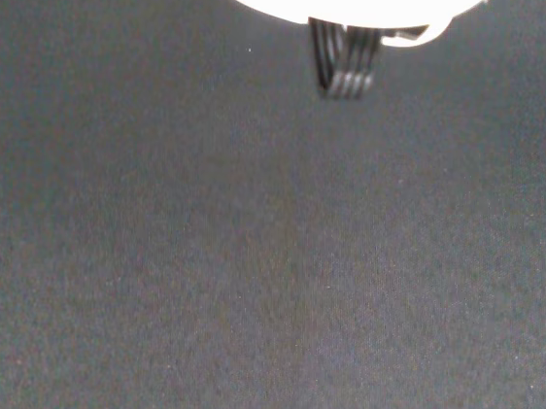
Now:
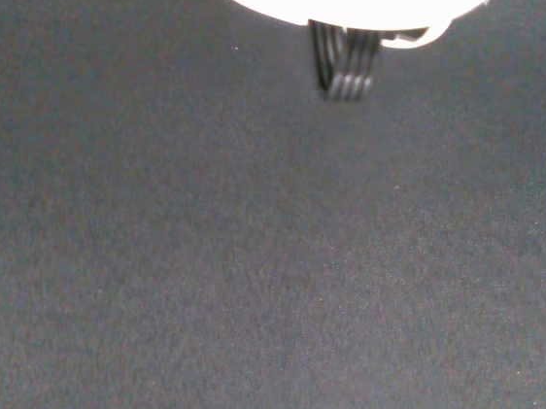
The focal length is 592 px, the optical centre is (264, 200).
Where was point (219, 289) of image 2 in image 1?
[231, 278]
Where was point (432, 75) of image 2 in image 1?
[434, 75]
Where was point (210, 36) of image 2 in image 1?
[225, 38]
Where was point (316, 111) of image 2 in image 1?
[324, 108]
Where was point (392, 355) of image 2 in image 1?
[396, 340]
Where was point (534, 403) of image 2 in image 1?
[532, 386]
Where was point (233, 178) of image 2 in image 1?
[246, 172]
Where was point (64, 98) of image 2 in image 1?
[87, 96]
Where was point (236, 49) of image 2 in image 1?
[249, 50]
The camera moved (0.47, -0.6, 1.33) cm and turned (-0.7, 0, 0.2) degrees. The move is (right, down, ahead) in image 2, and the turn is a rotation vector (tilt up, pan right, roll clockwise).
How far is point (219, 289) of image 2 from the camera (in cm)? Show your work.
In image 1: (231, 278)
Lens distortion: small
Corrected for the turn = (231, 278) rotated by (0.7, 0, -0.2) degrees = (231, 271)
Disparity in y = 271 - 289 = -18 px
Pixels from centre = 271 - 200 = 71 px
Depth = (focal length * move down - pixels from centre * move ahead) / disparity = (592 * (-0.6) - 71 * 1.33) / (-18) = (-355.2 - 94.43) / (-18) = -449.63 / (-18) = 25.0 cm
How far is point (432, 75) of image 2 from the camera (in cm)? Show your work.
In image 1: (434, 75)
Lens distortion: small
Corrected for the turn = (434, 75) rotated by (0.7, 0, -0.2) degrees = (434, 67)
Disparity in y = 67 - 75 = -8 px, too small to triangulate
Estimated depth: about 22.1 cm
